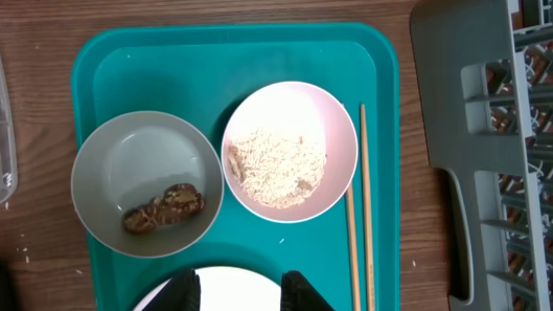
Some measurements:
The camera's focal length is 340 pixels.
Keeping the gripper fixed, to line up with it the teal tray @ (183, 70) would have to be pushed in this view to the right.
In the photo, the teal tray @ (183, 70) appears, relative to the grey dish rack @ (492, 28), more to the left.
best vertical move in the frame to get closer to the grey dish rack @ (492, 28): up
